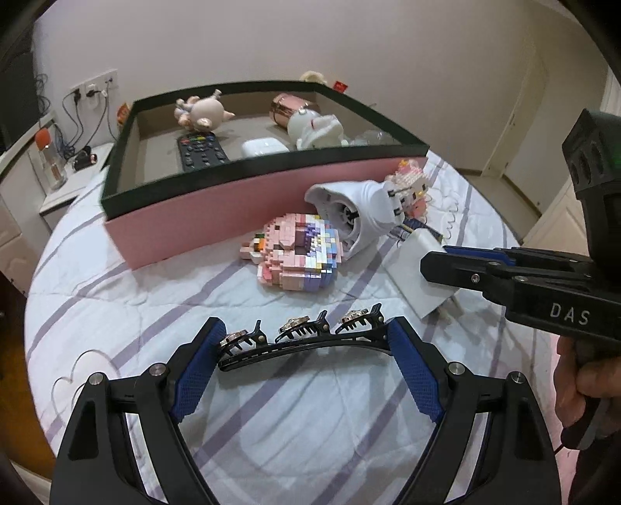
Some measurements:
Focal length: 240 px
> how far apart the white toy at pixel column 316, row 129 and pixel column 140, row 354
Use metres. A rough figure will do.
approximately 0.22 m
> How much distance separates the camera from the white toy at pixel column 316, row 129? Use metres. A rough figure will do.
approximately 0.20 m
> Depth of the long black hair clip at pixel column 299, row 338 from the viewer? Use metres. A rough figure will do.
approximately 0.11 m
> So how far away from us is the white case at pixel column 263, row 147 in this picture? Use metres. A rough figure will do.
approximately 0.20 m
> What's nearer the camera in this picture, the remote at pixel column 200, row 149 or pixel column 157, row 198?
pixel column 157, row 198
